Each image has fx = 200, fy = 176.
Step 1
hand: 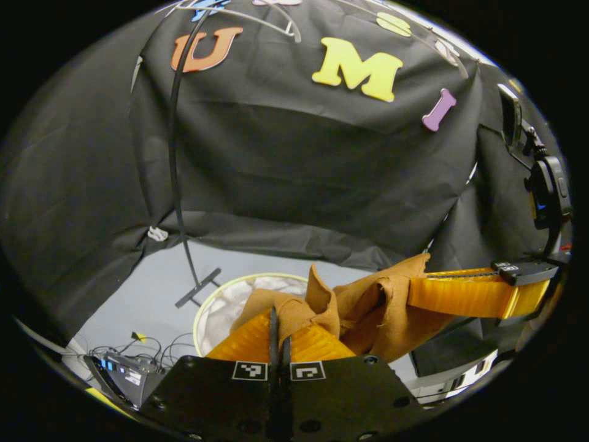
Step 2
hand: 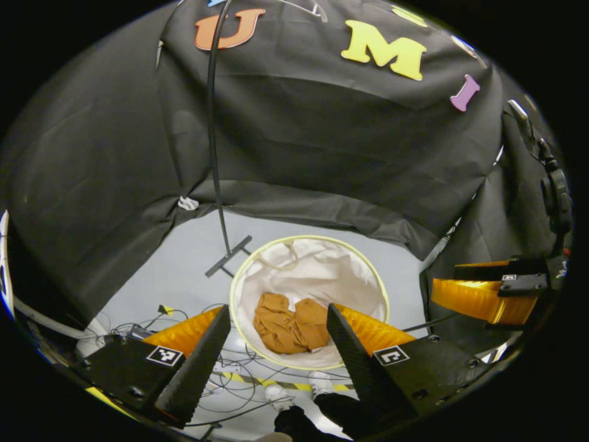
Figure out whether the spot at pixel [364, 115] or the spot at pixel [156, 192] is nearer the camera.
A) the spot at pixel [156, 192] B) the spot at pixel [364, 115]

B

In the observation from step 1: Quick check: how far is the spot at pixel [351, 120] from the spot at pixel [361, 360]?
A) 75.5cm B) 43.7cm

A

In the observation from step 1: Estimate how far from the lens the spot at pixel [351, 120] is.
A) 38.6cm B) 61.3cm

B

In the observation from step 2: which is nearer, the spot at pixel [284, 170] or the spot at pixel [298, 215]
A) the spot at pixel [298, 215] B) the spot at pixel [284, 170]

B

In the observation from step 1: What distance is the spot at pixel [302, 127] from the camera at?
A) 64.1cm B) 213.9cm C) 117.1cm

A

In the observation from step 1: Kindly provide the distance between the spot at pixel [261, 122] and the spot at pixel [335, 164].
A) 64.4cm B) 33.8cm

B

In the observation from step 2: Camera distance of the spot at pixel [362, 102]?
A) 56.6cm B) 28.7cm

A

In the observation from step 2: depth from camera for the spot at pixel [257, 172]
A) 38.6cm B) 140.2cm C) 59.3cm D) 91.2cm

D

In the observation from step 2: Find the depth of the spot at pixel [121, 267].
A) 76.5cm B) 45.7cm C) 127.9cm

A

